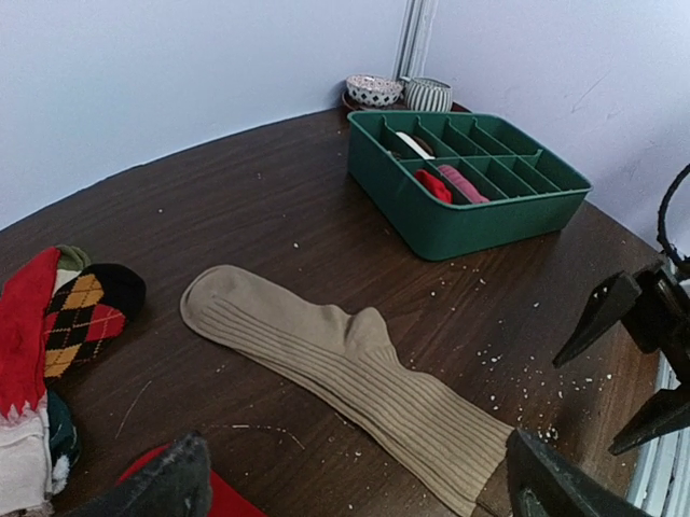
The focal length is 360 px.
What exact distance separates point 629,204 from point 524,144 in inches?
11.58

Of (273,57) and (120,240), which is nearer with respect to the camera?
(120,240)

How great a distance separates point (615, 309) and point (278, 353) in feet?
0.823

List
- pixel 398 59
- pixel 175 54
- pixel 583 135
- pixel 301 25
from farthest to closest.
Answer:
1. pixel 398 59
2. pixel 583 135
3. pixel 301 25
4. pixel 175 54

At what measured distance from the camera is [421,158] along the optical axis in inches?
17.06

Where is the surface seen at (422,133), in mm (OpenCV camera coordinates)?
(99, -201, 506)

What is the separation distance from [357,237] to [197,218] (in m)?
0.188

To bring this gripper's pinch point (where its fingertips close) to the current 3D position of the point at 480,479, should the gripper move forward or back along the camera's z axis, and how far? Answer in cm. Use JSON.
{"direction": "forward", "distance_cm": 13.4}

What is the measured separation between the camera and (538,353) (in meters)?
0.322

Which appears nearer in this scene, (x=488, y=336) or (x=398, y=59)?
(x=488, y=336)

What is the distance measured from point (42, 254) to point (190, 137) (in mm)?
313

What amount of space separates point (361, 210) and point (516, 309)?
0.713 ft

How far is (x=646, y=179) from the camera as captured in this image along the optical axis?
54.1 cm

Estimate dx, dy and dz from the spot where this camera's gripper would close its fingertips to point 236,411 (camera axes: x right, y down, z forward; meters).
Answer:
(-0.089, 0.054, 0.152)

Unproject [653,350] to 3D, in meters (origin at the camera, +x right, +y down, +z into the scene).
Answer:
(0.232, 0.064, 0.211)

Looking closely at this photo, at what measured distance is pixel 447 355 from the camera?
1.014 ft

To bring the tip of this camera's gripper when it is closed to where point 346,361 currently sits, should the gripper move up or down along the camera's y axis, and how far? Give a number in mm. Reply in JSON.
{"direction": "down", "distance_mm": 22}

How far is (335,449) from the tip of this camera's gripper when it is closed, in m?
0.163

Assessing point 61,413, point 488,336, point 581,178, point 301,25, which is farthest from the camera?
point 301,25

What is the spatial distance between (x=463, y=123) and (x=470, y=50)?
30.4 centimetres

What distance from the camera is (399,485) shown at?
0.731ft

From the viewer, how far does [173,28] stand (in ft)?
1.267

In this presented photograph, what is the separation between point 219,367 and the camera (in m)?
0.268

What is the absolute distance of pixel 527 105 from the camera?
2.175 feet

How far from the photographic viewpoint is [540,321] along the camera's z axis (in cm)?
35.3

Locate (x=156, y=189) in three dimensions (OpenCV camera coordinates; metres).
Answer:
(-0.262, -0.106, 0.424)

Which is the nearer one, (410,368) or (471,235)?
(410,368)
